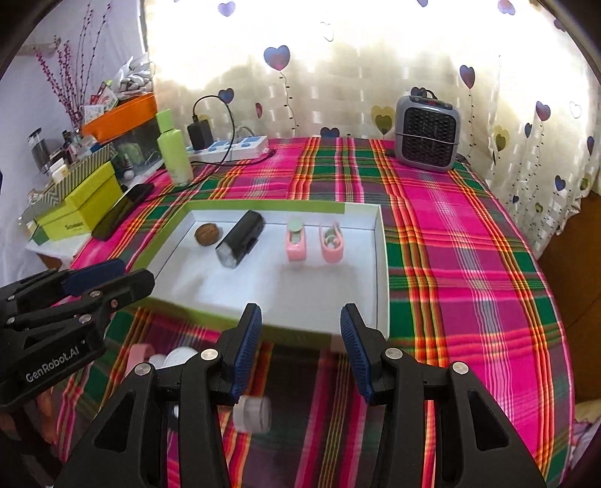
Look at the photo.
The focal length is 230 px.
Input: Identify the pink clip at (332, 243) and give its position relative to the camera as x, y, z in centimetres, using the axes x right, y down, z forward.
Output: (3.4, -0.9, 22.6)
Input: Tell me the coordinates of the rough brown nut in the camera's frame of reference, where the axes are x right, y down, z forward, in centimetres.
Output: (-10.3, -1.9, 24.7)
